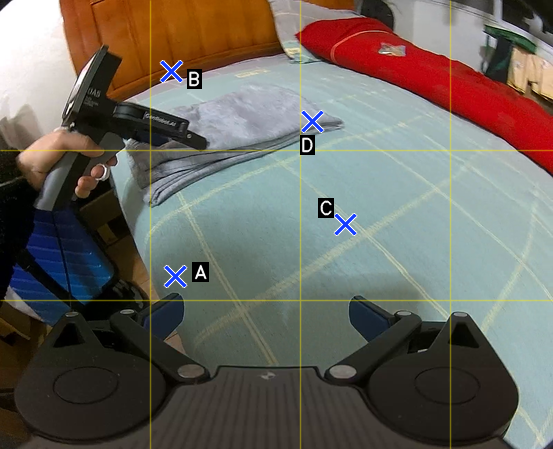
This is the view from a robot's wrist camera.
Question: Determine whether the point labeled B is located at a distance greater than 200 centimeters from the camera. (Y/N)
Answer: N

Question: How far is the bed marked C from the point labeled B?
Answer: Around 96.9 centimeters

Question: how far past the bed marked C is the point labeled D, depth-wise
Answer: Around 14.4 centimeters

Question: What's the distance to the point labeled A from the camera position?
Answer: Around 26.9 centimeters

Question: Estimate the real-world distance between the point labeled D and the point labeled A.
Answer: Around 35.6 centimeters

